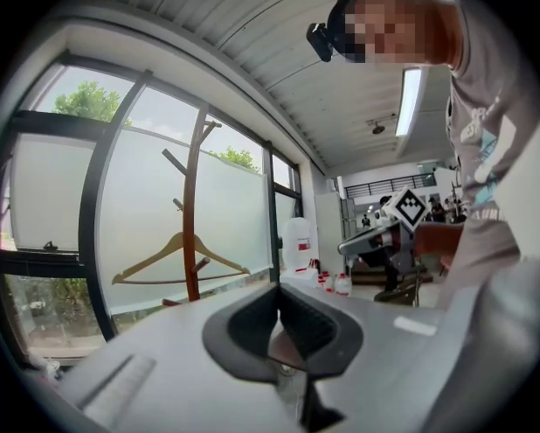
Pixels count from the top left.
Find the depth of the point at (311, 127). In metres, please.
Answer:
The point at (311, 127) sits about 1.913 m away.
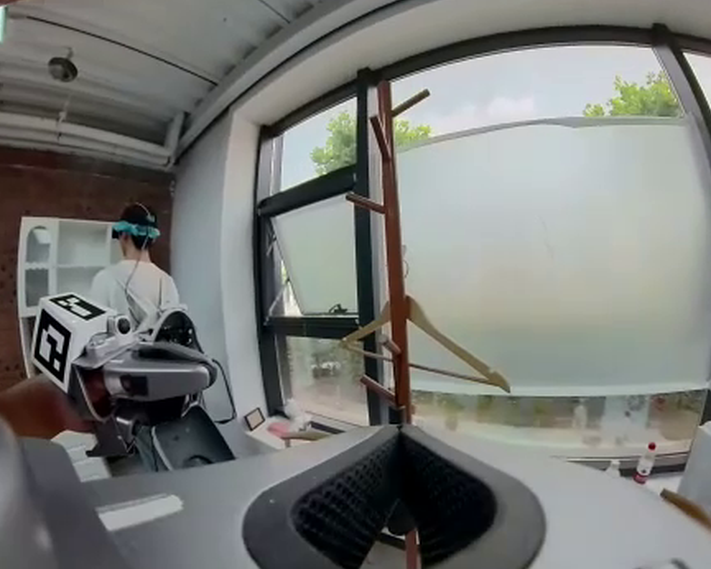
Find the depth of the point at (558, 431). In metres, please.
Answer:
The point at (558, 431) sits about 0.846 m away.
